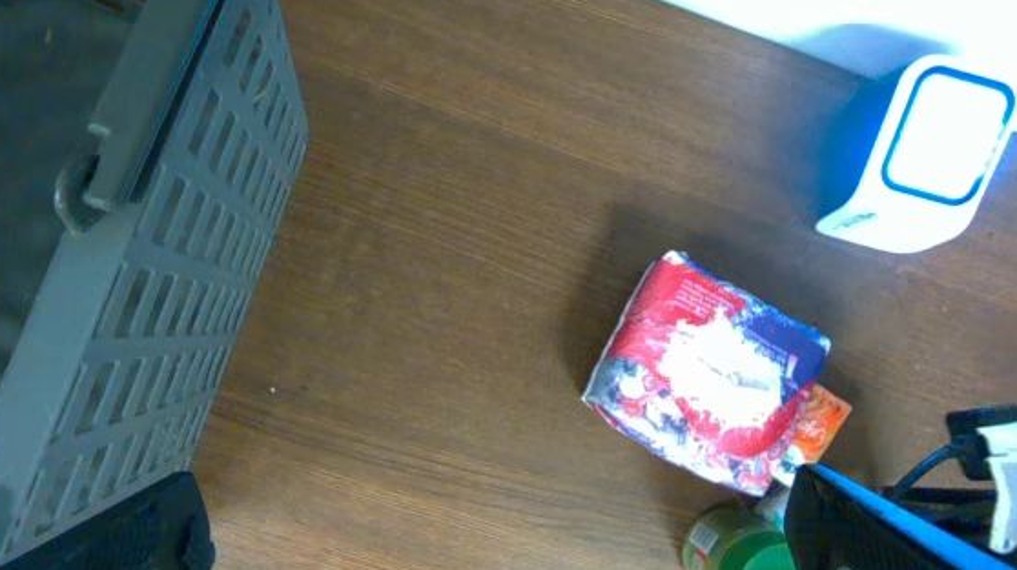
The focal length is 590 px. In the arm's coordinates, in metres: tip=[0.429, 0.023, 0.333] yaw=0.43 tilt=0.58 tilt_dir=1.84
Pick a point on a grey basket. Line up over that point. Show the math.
Grey basket: pixel (81, 319)
Where the gripper would land: (453, 392)
Offset right in the image ≈ -0.109 m
Offset up in the image ≈ 0.033 m
Image right, in the arm's axes = (cos(yaw), sin(yaw)) = (cos(0.43), sin(0.43)) = (0.909, 0.417)
Image up, in the arm's axes = (-sin(yaw), cos(yaw)) = (-0.417, 0.909)
Move = offset right × image right + offset up × image up = -0.109 × (0.909, 0.417) + 0.033 × (-0.417, 0.909) = (-0.113, -0.015) m
Goal = tip + move = (0.429, 0.023) + (-0.113, -0.015) = (0.316, 0.008) m
Length of the move = √((-0.113)² + (-0.015)²) = 0.114 m
Lined up before moving (within 0.02 m)? 0.114 ≥ 0.02, so no
